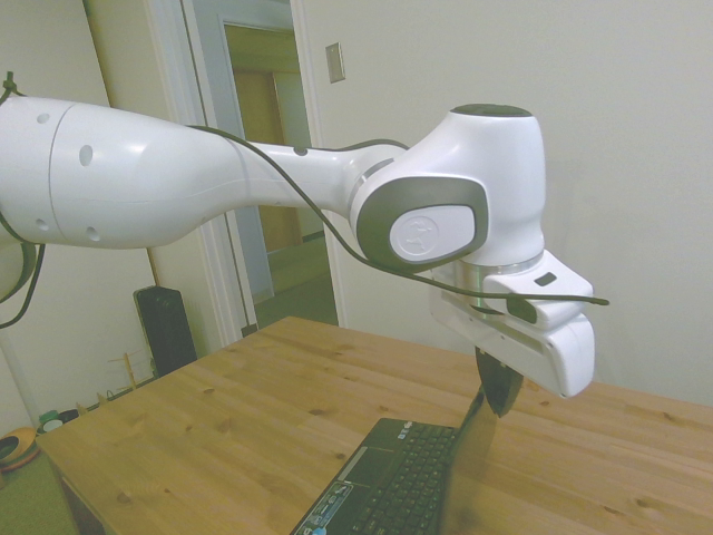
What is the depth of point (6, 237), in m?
0.317
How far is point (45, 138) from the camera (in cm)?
28.8
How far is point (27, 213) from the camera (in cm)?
29.7
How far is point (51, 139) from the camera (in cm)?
29.2
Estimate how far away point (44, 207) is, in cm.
29.5
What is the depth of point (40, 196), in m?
0.291
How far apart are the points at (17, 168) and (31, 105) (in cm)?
5.0
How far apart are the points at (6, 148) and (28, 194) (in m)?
0.031
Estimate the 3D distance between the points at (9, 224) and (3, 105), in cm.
8.1
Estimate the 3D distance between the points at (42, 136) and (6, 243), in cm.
10.0
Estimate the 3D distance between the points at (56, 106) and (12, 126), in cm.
3.1
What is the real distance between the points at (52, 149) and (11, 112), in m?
0.036
